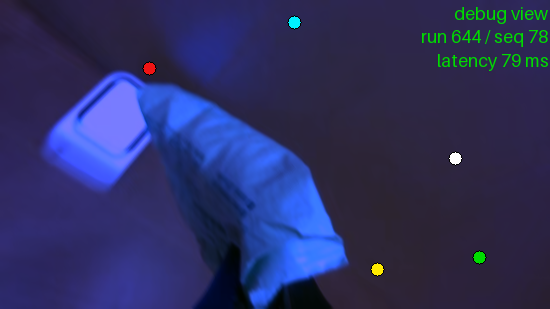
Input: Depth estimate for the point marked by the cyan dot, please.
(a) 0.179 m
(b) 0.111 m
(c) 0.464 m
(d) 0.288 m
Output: (d) 0.288 m
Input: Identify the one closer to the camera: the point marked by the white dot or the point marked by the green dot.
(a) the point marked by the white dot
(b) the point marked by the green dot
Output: (a) the point marked by the white dot
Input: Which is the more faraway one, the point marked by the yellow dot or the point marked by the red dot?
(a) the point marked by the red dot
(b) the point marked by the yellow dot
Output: (b) the point marked by the yellow dot
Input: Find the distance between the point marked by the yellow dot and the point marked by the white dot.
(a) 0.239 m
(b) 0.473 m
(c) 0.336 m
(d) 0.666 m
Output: (c) 0.336 m
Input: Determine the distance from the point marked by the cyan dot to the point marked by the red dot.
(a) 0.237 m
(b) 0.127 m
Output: (a) 0.237 m
